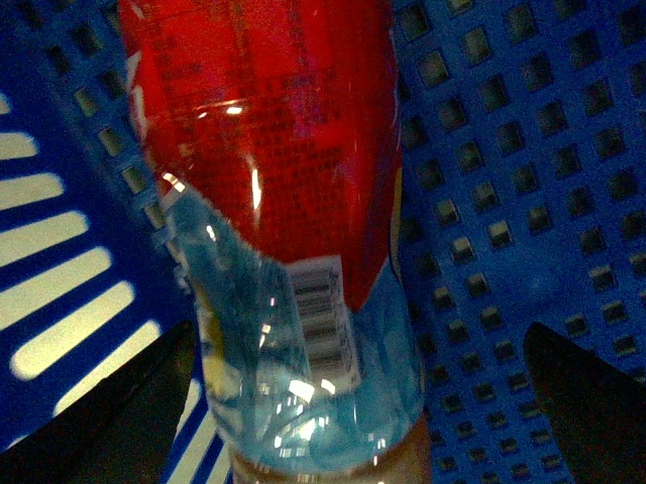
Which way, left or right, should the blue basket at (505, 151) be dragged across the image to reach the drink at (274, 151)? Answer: left
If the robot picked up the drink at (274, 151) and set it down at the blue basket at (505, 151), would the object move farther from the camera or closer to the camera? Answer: farther
